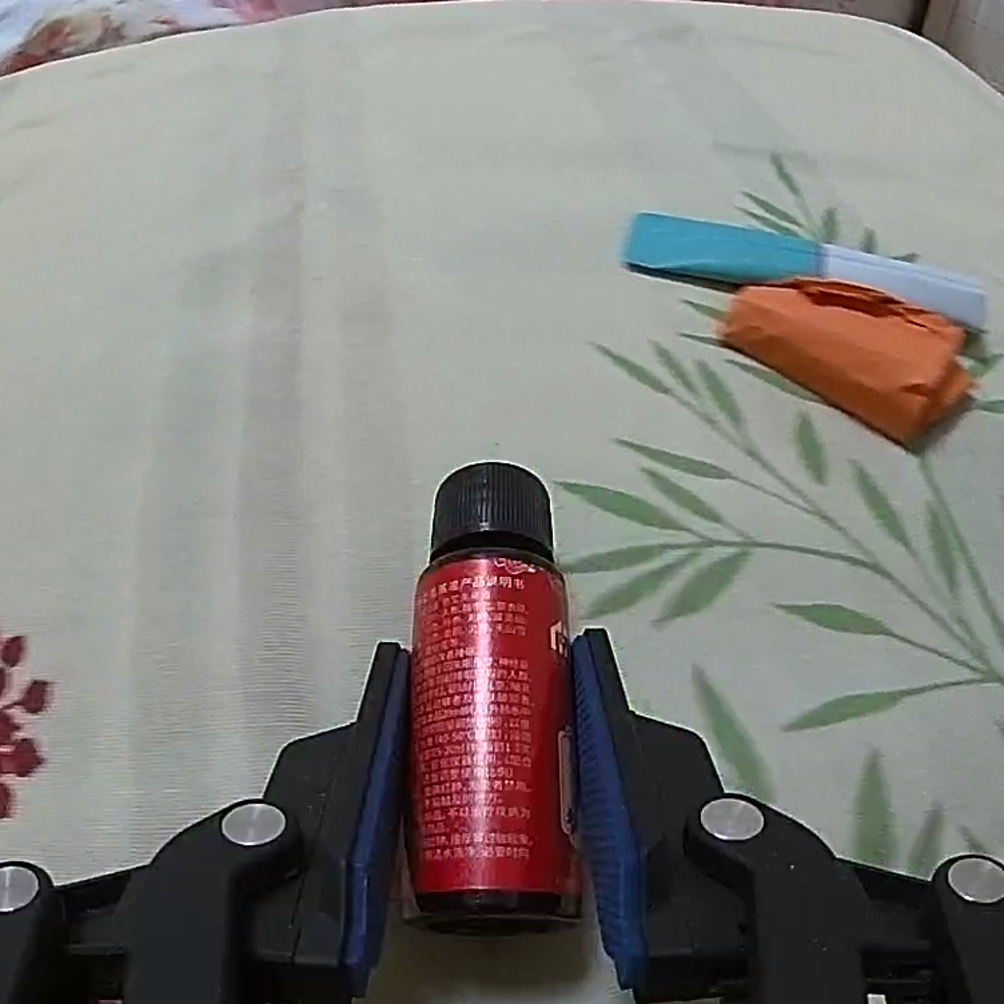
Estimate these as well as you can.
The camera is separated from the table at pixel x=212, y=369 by 17.2cm.
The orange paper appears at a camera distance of 16.4cm.
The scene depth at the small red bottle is 9.7cm.
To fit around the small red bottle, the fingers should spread 2.1cm.
